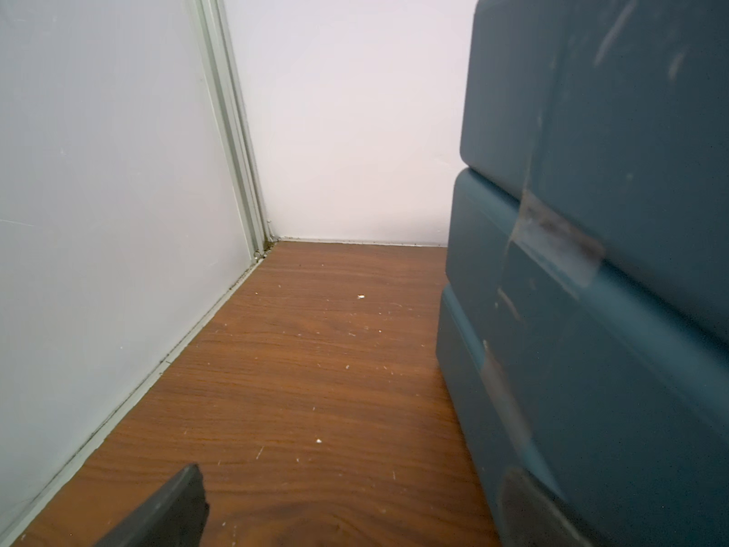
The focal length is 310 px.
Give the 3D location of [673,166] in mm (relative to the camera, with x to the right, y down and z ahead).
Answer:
(61, -20, 66)

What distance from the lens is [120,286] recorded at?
28.3 cm

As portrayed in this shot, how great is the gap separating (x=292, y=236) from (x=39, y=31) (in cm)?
35.4

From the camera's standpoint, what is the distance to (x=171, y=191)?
34.7cm

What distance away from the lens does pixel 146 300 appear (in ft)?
1.015

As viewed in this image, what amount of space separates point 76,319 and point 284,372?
179 millimetres

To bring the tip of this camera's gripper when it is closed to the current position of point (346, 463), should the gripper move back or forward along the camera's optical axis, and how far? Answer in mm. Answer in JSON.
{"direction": "forward", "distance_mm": 108}

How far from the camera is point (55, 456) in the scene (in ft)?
0.719

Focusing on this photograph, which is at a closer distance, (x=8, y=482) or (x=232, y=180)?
(x=8, y=482)

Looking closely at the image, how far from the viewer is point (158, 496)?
7.5cm

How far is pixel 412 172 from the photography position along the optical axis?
1.501 ft

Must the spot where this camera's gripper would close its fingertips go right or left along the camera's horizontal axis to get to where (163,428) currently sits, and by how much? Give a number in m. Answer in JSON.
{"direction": "left", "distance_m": 0.153}

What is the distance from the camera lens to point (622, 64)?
7.8cm

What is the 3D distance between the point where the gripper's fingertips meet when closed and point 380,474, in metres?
0.122

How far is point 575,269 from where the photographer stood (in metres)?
0.095

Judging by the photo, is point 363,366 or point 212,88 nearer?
point 363,366

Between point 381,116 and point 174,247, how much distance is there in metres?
0.308

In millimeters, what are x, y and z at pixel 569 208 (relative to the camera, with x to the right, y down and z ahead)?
(61, -18, 96)

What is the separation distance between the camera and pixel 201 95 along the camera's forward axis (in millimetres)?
381

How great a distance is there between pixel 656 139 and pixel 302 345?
274 millimetres

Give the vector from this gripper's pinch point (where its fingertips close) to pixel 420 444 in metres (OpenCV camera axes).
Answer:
(0.043, 0.055, 0.119)

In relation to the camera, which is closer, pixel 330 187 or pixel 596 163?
pixel 596 163

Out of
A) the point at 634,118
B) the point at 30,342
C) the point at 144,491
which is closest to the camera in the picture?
the point at 634,118

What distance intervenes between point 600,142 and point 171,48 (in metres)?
0.427

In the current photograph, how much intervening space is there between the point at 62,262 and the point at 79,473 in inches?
5.98

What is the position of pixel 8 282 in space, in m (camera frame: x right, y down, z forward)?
(-0.251, 0.005, 0.203)

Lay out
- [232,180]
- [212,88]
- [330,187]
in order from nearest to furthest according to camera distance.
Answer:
[212,88] → [232,180] → [330,187]
